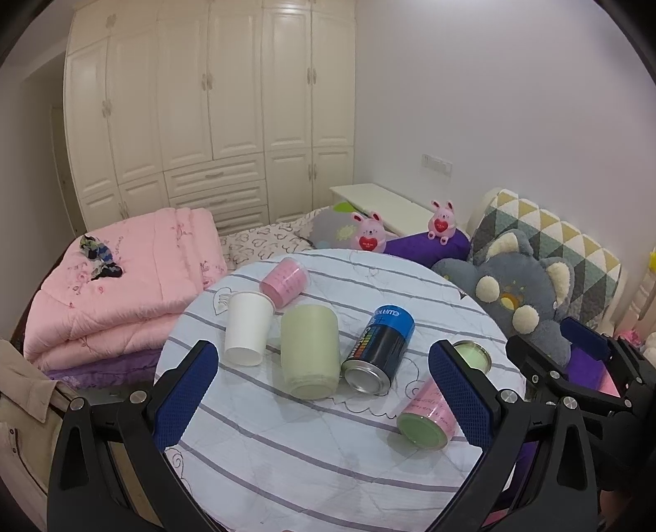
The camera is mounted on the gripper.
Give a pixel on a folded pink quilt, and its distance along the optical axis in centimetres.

[120, 282], 67.8 centimeters

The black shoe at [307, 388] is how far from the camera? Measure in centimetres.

no black shoe visible

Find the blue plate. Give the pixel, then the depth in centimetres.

blue plate not found

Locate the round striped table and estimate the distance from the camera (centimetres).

[286, 460], 20.9 centimeters

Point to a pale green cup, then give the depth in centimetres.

[311, 350], 27.7 centimeters

